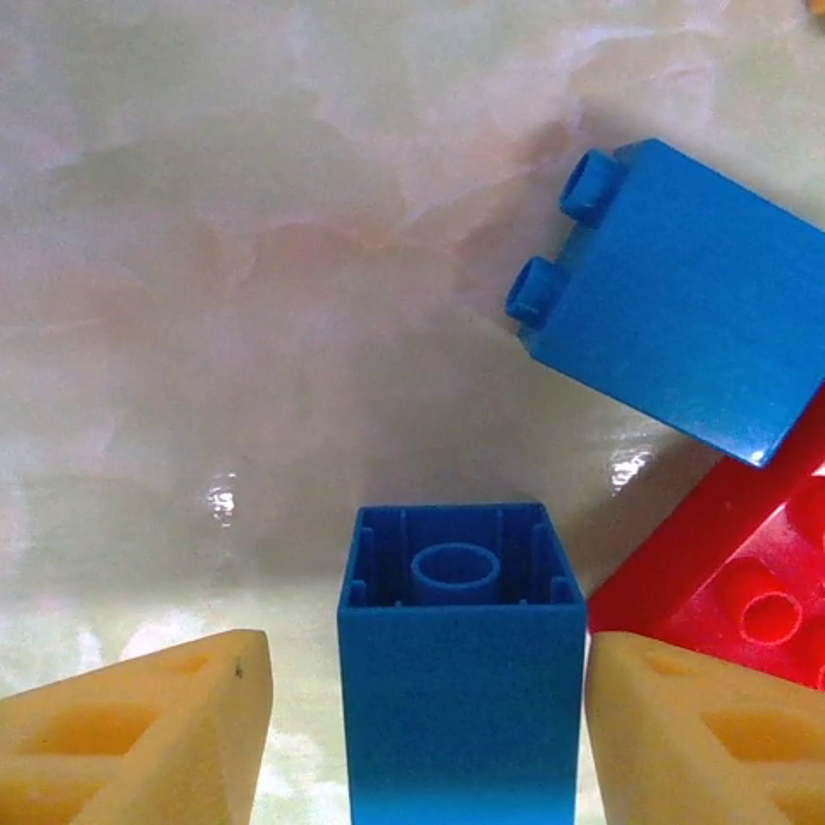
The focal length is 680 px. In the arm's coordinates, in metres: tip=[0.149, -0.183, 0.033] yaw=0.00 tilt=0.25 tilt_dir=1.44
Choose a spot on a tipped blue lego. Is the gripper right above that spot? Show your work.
Tipped blue lego: at (459, 722)
Where the gripper would land: (427, 623)
Gap right in the picture: about 0.004 m
Gap up in the picture: about -0.008 m
Picture right, in the arm's axes = (cos(yaw), sin(yaw)) = (cos(0.00), sin(0.00)) = (1.000, 0.000)
Picture up, in the arm's axes = (-sin(yaw), cos(yaw)) = (0.000, 1.000)
Move = gap right * picture right + gap up * picture up = 0.004 * (1.000, 0.000) + (-0.008) * (0.000, 1.000) = (0.004, -0.008) m
Goal = tip + move = (0.149, -0.183) + (0.004, -0.008) = (0.153, -0.191) m
Distance to move = sqrt(0.004^2 + (-0.008)^2) = 0.009 m
Lined up (within 0.02 m)? 0.009 < 0.02, so yes
